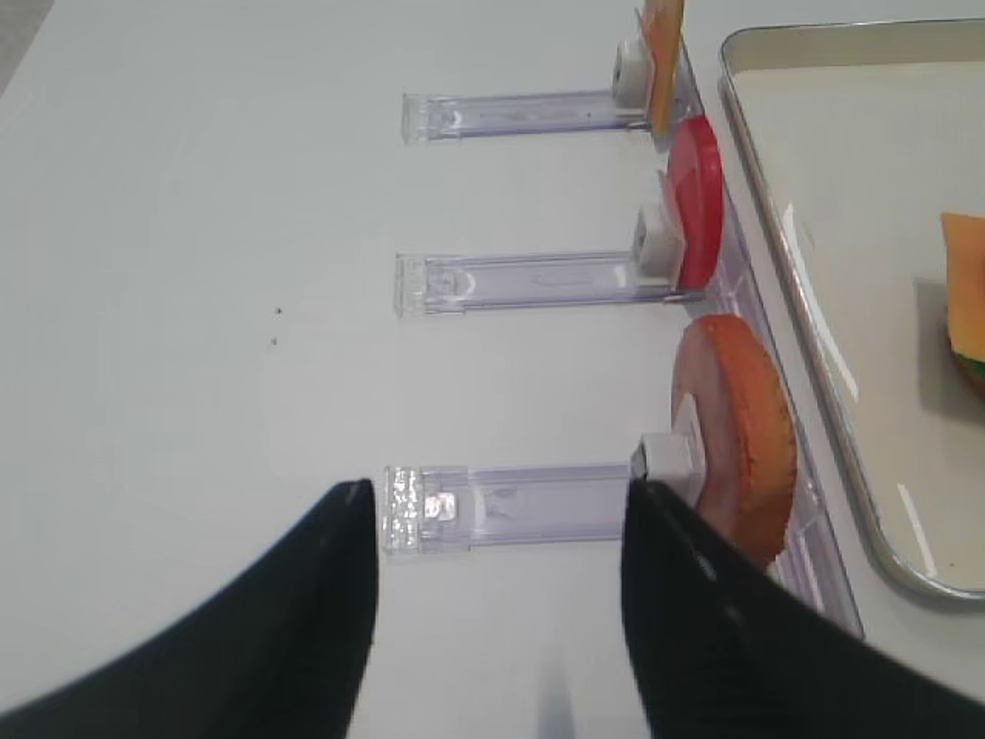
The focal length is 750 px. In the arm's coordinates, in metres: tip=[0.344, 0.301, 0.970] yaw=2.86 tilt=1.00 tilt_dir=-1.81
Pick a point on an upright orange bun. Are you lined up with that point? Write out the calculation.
Upright orange bun: at (737, 438)
Where the gripper would land if lowered straight down: (532, 728)
Gap right in the picture ≈ 0.070 m
Gap up in the picture ≈ 0.065 m
Picture right, in the arm's axes = (cos(yaw), sin(yaw)) = (cos(2.86), sin(2.86)) = (-0.961, 0.278)
Picture up, in the arm's axes = (-sin(yaw), cos(yaw)) = (-0.278, -0.961)
Move = gap right × picture right + gap up × picture up = 0.070 × (-0.961, 0.278) + 0.065 × (-0.278, -0.961) = (-0.085, -0.043) m
Target = tip + move = (0.344, 0.301) + (-0.085, -0.043) = (0.259, 0.258) m
Distance to move = √((-0.085)² + (-0.043)²) = 0.095 m
Lined up (within 0.02 m)? 0.095 ≥ 0.02, so no
